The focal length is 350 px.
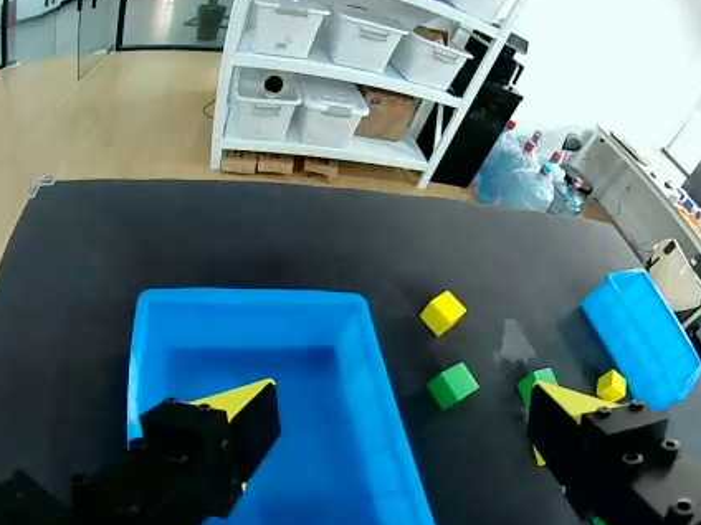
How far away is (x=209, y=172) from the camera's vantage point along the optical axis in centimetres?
148.4

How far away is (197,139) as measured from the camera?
5.285ft

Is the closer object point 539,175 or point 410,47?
point 410,47

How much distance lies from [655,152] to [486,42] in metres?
2.793

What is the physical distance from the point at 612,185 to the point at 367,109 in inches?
106.46

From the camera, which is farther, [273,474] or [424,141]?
[424,141]

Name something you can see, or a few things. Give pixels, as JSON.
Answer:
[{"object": "green cube", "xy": [549, 375]}]

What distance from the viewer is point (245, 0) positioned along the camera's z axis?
969 millimetres

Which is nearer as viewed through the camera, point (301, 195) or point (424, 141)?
point (301, 195)

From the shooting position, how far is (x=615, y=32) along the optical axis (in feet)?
5.326

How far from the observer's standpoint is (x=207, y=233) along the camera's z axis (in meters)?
0.349

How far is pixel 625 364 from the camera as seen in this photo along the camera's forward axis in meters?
0.369

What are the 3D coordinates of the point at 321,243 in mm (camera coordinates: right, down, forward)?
(-32, -21, 387)

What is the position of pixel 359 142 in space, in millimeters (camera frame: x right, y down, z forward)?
(35, -600, 1679)

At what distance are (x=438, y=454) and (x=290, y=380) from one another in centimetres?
14.3

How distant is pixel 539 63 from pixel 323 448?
262.2 centimetres

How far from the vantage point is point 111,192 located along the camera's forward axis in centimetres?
34.0

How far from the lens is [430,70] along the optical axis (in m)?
1.339
